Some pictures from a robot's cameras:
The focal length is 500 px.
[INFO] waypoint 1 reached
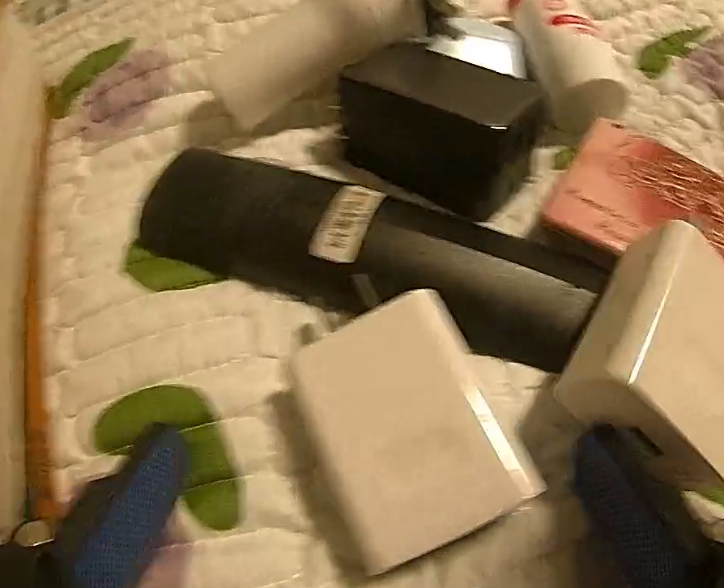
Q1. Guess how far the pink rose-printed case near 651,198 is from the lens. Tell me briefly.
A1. 14.1cm.

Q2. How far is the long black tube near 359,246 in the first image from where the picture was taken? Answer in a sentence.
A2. I'd say 14.2cm.

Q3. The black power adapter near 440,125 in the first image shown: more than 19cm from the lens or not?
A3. nope

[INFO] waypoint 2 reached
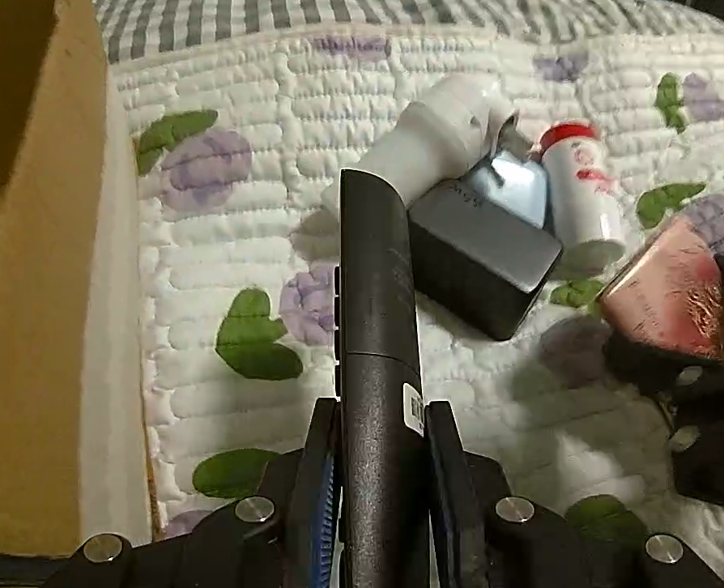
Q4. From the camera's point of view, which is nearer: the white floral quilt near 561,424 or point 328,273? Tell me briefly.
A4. The white floral quilt near 561,424, I think.

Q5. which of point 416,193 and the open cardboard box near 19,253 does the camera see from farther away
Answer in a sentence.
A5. It would be point 416,193.

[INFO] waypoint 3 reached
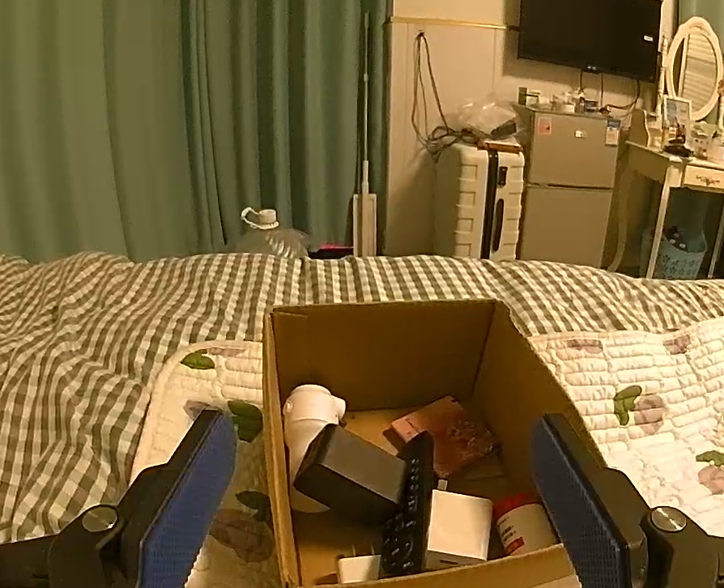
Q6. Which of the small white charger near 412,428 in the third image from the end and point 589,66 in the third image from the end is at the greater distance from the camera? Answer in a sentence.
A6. Point 589,66 in the third image from the end is more distant.

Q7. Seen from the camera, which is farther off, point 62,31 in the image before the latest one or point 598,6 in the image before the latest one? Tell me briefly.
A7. Farther: point 598,6 in the image before the latest one

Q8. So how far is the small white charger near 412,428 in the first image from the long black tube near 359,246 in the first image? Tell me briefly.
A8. ~5.4cm

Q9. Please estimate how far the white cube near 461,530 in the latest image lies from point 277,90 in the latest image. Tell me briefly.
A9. Around 209.9cm.

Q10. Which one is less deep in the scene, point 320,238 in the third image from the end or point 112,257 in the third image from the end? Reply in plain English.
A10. Looks like point 320,238 in the third image from the end.

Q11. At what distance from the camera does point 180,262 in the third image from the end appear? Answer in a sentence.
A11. It's 16.1cm away.

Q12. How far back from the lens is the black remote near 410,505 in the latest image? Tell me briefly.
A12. Somewhere near 29.6cm.

